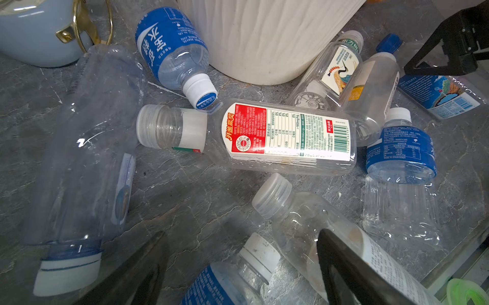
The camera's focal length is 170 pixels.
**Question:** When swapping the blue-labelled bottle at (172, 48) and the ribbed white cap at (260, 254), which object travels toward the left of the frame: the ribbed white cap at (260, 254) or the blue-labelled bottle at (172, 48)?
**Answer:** the ribbed white cap

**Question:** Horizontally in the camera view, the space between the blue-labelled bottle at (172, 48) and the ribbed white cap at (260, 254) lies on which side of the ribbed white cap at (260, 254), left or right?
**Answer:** left

